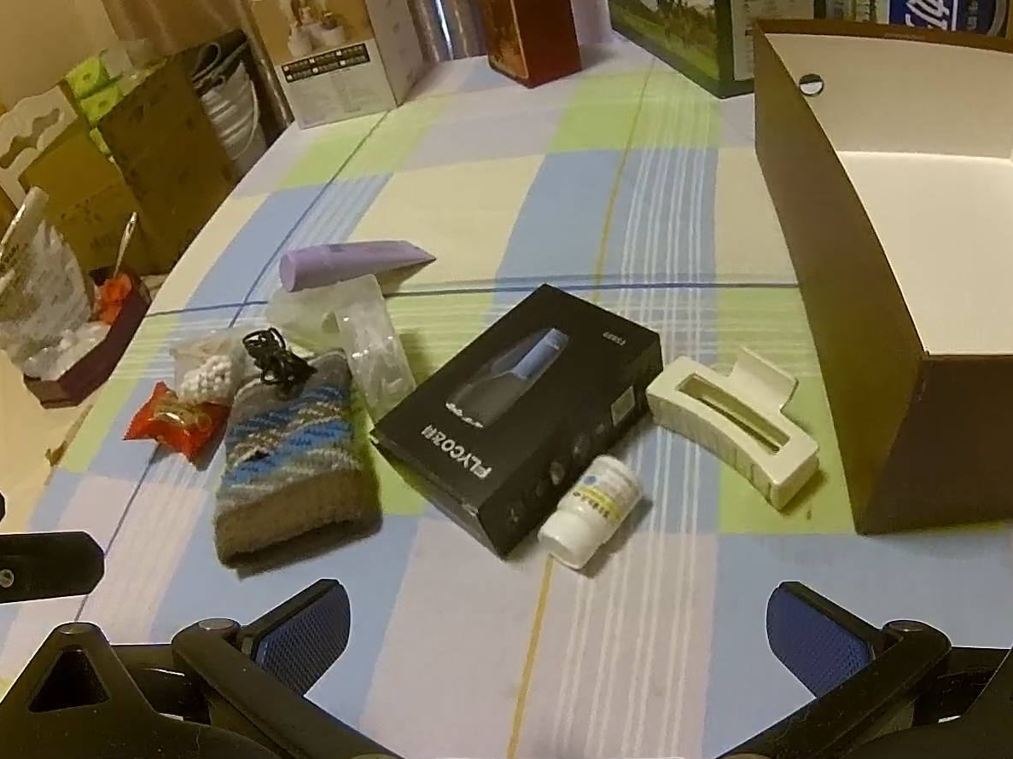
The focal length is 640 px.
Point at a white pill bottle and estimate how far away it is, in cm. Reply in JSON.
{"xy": [596, 506], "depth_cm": 26.9}
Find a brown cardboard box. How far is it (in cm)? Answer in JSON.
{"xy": [169, 171], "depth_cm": 106.1}
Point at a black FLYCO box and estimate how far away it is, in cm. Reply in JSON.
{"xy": [539, 395], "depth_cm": 29.0}
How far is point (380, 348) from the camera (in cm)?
31.3
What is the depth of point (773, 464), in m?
0.27
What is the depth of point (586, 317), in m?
0.32
